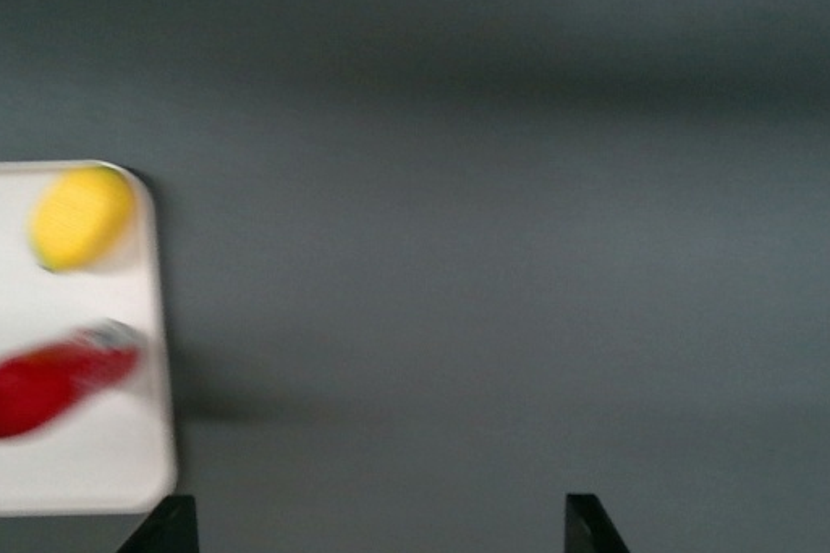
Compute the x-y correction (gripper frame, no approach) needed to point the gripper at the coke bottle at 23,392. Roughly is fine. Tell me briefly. You'd move 215 mm left and 30 mm down.
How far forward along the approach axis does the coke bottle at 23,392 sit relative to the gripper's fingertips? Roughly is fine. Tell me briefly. Roughly 196 mm ahead of the tips.
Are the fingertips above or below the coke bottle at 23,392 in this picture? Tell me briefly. In the picture, the fingertips are below the coke bottle at 23,392.
